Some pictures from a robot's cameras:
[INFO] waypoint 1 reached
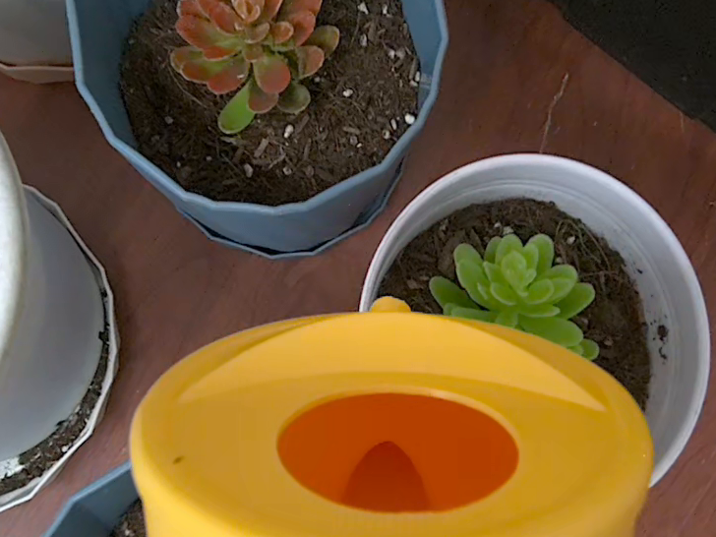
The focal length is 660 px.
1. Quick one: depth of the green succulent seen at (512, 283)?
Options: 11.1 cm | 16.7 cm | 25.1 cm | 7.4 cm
25.1 cm
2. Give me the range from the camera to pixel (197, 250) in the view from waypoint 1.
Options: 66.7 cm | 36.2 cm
36.2 cm
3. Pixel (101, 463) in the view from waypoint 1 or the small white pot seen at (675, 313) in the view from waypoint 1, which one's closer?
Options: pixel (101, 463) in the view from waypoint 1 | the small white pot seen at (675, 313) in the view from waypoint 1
the small white pot seen at (675, 313) in the view from waypoint 1
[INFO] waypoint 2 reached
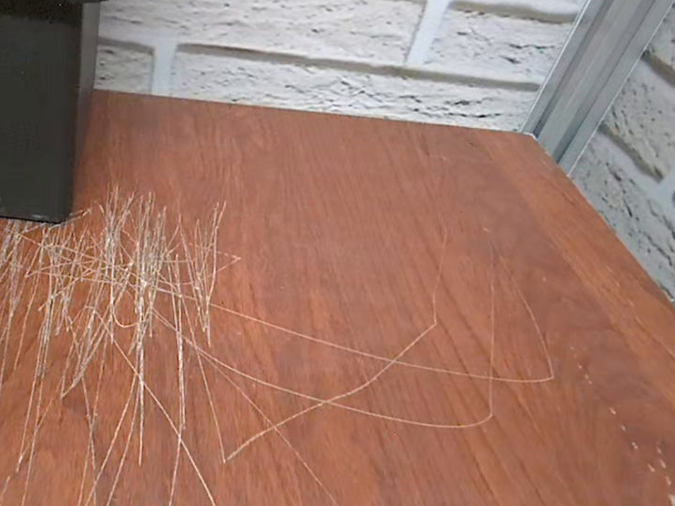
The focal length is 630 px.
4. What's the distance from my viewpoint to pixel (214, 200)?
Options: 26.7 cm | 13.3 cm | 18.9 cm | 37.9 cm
37.9 cm
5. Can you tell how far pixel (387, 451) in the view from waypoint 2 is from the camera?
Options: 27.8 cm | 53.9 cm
27.8 cm
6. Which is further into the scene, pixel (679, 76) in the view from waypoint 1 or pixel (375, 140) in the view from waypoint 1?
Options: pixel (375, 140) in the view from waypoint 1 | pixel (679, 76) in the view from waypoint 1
pixel (679, 76) in the view from waypoint 1
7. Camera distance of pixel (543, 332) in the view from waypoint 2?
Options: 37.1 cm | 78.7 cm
37.1 cm
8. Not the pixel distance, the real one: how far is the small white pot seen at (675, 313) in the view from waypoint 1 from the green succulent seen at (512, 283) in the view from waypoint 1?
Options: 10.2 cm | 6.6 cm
6.6 cm
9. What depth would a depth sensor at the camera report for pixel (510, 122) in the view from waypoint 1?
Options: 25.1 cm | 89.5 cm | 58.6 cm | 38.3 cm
38.3 cm
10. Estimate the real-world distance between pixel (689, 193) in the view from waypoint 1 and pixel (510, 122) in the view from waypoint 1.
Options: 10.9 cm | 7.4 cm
10.9 cm
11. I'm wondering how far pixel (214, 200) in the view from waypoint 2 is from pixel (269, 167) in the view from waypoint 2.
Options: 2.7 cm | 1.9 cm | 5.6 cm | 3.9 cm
5.6 cm
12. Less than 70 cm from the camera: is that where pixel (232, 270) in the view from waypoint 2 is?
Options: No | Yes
Yes
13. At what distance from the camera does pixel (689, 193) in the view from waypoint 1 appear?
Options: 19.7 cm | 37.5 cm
37.5 cm
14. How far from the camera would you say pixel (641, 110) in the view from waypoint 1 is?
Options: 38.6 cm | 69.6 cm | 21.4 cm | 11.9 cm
38.6 cm
